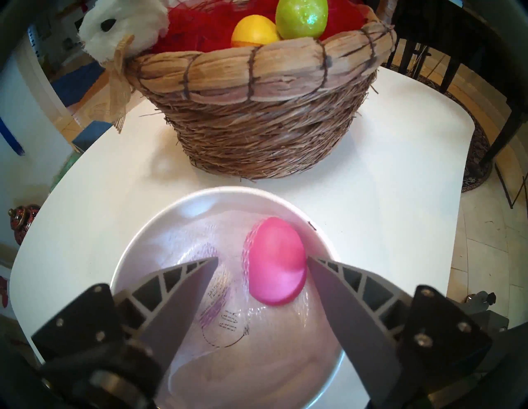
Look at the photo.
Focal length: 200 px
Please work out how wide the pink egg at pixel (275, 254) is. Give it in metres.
Around 0.03 metres across.

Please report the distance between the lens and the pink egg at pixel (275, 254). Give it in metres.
That's 0.11 metres.

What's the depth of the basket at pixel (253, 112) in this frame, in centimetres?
Somewhere near 12 centimetres.

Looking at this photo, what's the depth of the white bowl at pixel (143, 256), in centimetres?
Close to 13 centimetres.

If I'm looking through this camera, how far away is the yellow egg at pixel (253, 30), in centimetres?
Estimated at 12 centimetres.

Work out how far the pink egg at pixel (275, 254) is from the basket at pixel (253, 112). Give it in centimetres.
Straight line: 9 centimetres.

